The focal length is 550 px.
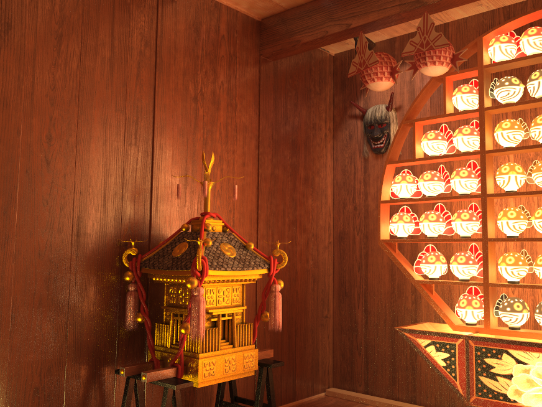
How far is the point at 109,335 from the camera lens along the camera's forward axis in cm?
270

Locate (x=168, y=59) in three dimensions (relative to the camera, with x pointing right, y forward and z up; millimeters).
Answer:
(-564, 3036, 791)

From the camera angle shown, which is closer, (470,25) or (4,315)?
(4,315)

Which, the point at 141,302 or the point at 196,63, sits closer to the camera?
the point at 141,302

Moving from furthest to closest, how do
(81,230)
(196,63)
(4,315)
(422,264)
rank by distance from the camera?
(196,63)
(422,264)
(81,230)
(4,315)

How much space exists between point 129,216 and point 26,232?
1.71 ft

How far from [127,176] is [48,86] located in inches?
22.1

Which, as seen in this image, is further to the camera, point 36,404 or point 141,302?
point 141,302

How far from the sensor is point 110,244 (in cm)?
273

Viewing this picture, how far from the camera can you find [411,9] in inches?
112

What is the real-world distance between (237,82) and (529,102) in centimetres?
170

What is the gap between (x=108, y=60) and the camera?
9.11ft

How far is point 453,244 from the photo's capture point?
11.3 feet

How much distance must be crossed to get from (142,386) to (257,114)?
5.87ft

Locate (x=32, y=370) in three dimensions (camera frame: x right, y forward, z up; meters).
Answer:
(-1.03, 2.43, -0.72)

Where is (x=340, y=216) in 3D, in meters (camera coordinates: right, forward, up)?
(0.52, 4.06, -0.10)

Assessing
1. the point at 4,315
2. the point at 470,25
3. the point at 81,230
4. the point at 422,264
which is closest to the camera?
the point at 4,315

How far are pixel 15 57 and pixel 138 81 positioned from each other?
633mm

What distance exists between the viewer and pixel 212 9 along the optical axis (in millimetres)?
3310

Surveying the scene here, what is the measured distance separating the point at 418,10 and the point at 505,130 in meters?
0.79

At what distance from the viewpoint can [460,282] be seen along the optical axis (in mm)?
2765

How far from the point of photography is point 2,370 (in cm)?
233

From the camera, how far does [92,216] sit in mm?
2671
